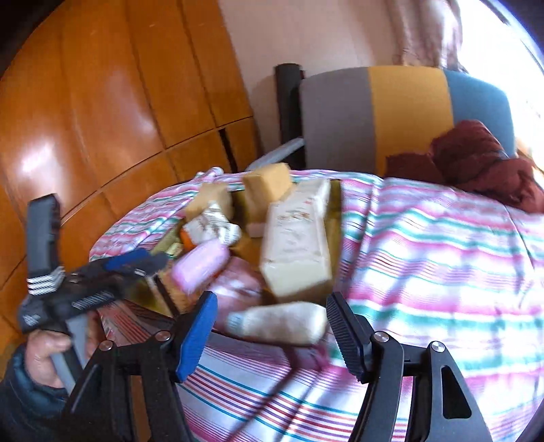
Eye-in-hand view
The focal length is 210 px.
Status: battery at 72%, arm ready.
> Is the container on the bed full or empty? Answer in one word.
Full
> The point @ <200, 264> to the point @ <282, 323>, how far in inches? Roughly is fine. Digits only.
4
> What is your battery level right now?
72%
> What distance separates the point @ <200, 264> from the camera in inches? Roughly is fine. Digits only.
8
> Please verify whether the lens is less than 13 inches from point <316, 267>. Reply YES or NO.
YES
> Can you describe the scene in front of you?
You are looking at a bed with a striped, multicoloured cover, and an open container full of assorted items sits on it. Behind it are a grey, yellow and blue headboard, a dark red cloth and brown wooden panels. At the left, someone's hand is holding a black device, and your dark gripper fingers show at the bottom.
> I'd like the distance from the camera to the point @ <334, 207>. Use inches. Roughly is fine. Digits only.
12
